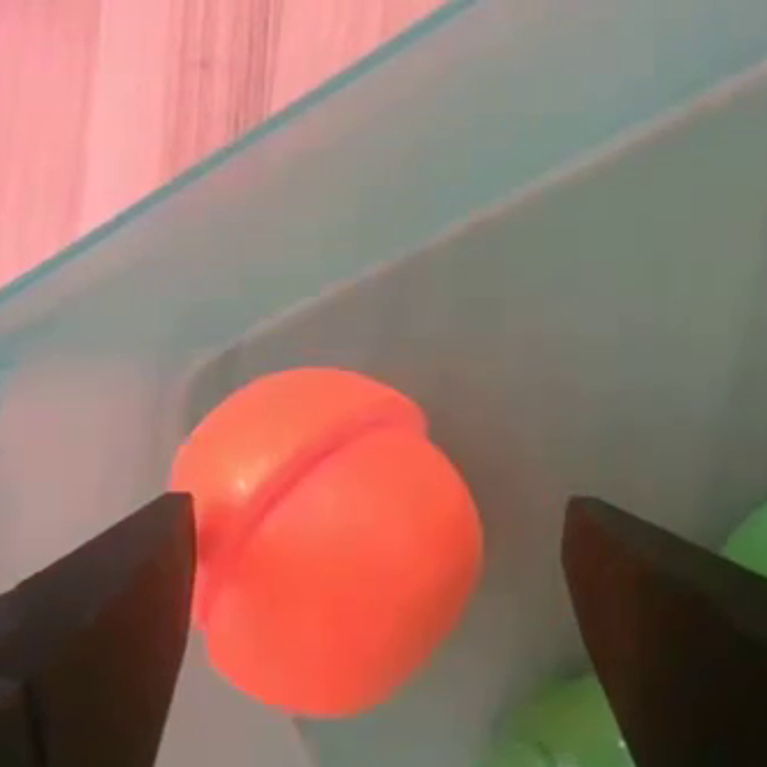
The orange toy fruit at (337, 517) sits 0.4 in from the gripper's fingertips.
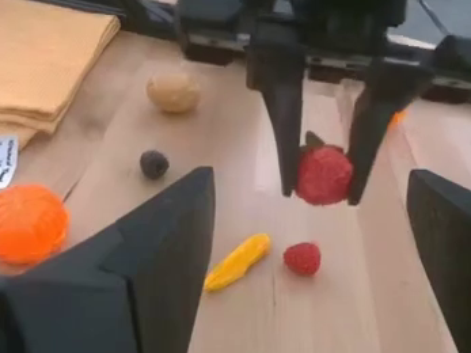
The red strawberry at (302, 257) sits 8.8 in from the gripper's fingertips.
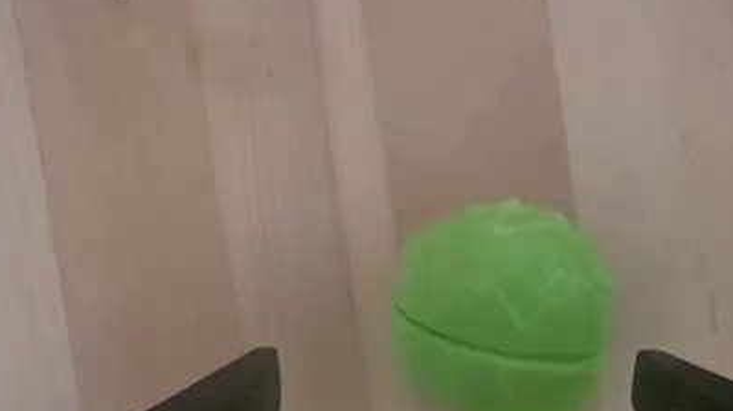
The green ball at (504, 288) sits 0.9 in from the gripper's fingertips.
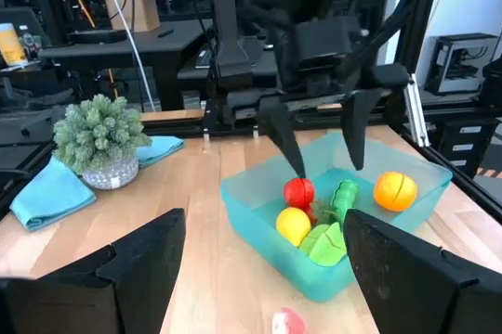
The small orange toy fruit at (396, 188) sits 14.0 in from the gripper's fingertips.
